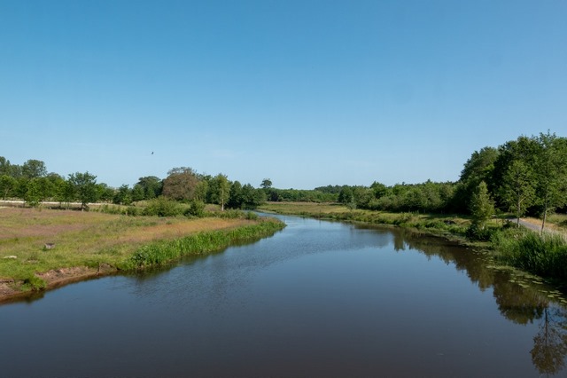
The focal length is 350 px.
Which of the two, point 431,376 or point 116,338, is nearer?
point 431,376

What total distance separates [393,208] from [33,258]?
234ft

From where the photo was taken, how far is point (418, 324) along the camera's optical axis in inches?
575

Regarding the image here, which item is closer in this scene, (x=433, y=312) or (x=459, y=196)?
(x=433, y=312)

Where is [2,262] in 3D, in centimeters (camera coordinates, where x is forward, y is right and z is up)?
(1869, -1515, -394)

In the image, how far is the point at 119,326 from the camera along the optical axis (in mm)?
13758

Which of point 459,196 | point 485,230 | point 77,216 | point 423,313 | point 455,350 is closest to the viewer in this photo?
point 455,350

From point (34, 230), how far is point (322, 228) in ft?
135

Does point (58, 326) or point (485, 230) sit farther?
point (485, 230)

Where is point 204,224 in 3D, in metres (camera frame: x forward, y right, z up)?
(44.56, -10.18, -4.49)

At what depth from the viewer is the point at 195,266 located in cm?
2544

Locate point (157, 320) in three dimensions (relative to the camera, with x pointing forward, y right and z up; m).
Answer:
(14.50, -5.28, -5.50)

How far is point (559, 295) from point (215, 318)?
17.5 m

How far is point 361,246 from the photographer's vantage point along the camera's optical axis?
126 ft

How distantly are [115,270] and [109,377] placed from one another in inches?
554

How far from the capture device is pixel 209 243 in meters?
33.9

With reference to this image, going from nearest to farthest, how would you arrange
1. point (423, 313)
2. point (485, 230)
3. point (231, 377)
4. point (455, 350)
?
point (231, 377), point (455, 350), point (423, 313), point (485, 230)

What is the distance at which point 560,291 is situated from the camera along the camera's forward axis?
60.6 feet

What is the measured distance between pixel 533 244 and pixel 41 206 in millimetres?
66033

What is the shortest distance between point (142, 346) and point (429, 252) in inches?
1142

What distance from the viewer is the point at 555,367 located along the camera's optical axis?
11.1 m

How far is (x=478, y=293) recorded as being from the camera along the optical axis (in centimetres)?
1978

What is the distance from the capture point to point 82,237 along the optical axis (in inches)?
1138
